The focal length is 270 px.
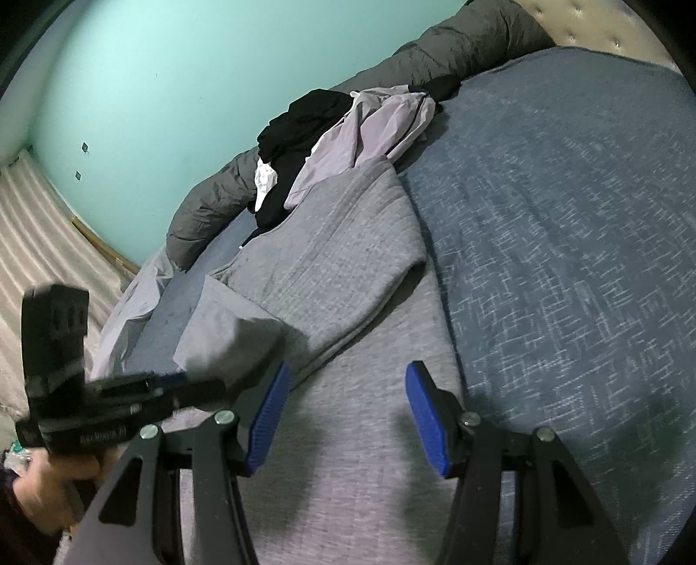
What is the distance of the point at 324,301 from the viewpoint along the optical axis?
0.273m

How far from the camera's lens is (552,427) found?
0.093 meters

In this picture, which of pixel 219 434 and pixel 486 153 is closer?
pixel 219 434

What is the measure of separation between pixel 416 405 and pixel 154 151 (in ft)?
5.529

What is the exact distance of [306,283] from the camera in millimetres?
311

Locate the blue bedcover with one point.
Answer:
[566, 261]

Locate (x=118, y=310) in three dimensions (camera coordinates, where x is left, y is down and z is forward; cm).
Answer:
(142.6, 7.5, 120.6)

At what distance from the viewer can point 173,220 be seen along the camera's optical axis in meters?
0.979

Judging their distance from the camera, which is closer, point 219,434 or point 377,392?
point 219,434

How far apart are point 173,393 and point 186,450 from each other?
0.099 metres

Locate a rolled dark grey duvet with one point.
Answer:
[457, 44]

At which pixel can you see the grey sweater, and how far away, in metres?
(339, 270), 0.285 metres

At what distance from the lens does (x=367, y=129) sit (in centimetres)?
43.0

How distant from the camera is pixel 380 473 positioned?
13.2cm

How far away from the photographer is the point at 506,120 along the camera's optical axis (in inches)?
11.53

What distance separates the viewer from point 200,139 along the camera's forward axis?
1.021 meters

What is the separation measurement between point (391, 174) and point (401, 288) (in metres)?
0.183

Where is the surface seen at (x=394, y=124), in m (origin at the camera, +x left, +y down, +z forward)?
(-0.081, -0.298, 0.384)

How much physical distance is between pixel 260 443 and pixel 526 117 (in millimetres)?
478

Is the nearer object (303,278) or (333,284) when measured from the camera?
(333,284)
